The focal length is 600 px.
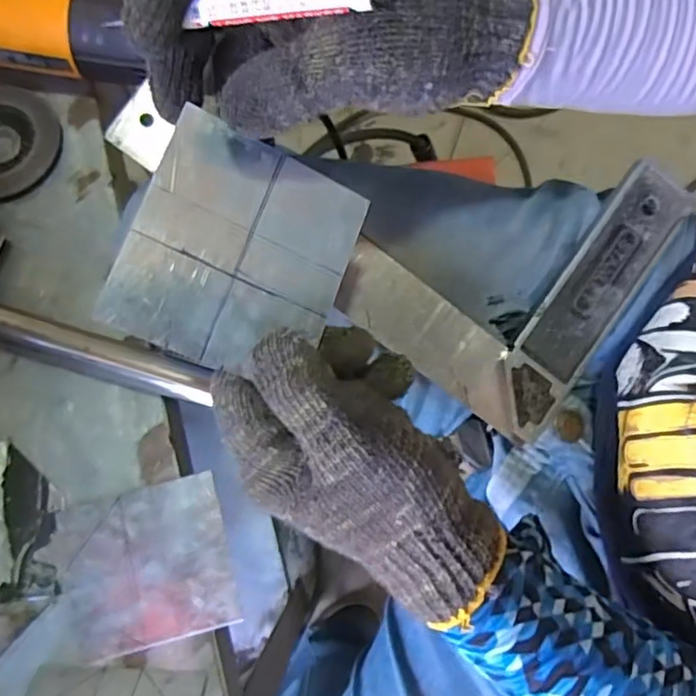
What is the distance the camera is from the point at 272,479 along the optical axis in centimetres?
25.2

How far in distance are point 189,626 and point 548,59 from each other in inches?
14.20

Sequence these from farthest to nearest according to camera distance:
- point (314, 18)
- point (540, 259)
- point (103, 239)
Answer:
1. point (103, 239)
2. point (540, 259)
3. point (314, 18)

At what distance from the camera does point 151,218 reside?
250 mm

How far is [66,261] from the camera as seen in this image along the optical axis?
415mm

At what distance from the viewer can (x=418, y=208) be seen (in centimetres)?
35.7

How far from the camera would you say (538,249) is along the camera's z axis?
0.36 m

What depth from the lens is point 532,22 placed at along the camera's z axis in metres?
0.25

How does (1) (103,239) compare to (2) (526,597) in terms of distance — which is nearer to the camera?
(2) (526,597)

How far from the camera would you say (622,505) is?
0.32 meters

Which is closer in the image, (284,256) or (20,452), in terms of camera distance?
(284,256)

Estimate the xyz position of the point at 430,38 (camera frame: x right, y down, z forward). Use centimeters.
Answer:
(3.1, -11.7, 22.8)

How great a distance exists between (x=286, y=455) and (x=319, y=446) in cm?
2.0

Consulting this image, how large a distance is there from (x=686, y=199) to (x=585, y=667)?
278 mm

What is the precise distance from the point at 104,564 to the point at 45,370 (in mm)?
133

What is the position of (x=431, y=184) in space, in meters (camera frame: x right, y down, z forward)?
(0.052, -0.103, 0.380)

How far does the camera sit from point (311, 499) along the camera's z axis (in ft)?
0.80

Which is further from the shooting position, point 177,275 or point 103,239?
point 103,239

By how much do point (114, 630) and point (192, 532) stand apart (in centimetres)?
7.3

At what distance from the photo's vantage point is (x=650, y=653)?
268mm

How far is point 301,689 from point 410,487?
43.5 centimetres

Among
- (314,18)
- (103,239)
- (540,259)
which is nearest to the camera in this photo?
(314,18)

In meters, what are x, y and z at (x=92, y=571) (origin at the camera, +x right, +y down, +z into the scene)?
(-0.158, 0.139, 0.374)
